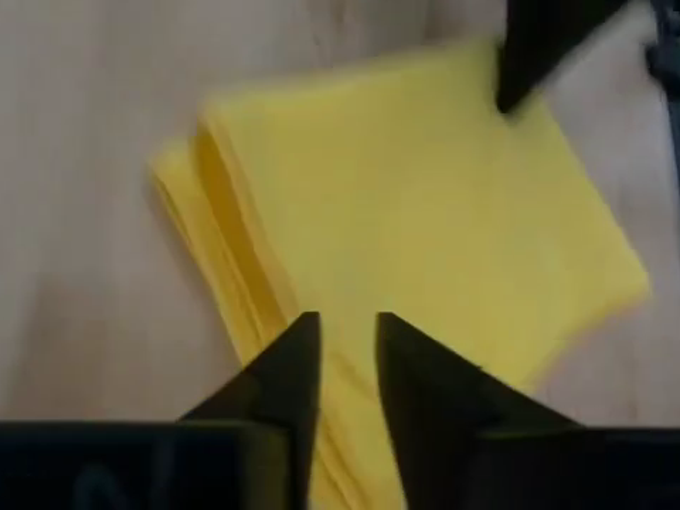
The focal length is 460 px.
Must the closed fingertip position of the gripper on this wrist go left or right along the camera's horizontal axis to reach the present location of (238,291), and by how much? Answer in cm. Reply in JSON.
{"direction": "left", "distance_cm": 3.7}

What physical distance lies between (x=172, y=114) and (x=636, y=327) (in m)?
0.26

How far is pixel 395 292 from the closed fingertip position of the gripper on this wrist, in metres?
0.07

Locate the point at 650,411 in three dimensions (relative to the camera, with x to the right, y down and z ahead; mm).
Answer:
(161, 81, 245)

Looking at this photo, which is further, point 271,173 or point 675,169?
point 675,169

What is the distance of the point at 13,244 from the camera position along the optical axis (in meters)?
0.13

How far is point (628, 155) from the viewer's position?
0.29m

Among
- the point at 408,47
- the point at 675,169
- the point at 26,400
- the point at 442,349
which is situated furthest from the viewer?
the point at 675,169

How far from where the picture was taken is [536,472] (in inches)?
1.86

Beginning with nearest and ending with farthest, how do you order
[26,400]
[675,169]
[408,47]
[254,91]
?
[26,400], [254,91], [408,47], [675,169]

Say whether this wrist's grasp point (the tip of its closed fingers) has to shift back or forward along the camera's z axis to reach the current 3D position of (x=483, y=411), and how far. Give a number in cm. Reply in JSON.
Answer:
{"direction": "back", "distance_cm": 4.7}

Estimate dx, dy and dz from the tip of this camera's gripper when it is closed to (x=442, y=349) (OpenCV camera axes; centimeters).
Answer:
(1.5, -0.3, -2.4)

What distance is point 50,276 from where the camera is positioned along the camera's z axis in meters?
0.13

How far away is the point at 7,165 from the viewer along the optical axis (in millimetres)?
130

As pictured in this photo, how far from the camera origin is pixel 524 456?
0.161 feet

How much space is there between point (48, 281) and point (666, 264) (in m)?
0.32

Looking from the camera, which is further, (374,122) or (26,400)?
(374,122)

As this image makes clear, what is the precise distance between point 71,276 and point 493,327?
0.528 feet

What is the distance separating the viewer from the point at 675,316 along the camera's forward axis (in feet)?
0.90

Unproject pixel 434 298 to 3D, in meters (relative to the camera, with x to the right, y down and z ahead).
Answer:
(0.037, 0.017, 0.183)

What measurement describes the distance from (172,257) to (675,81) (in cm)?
36.0

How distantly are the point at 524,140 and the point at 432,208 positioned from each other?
0.08m

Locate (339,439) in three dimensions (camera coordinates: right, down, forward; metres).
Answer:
(0.000, 0.063, 0.155)

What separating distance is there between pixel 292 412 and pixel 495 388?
0.03m

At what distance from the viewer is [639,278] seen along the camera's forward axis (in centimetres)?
26.3

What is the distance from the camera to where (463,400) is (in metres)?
0.07
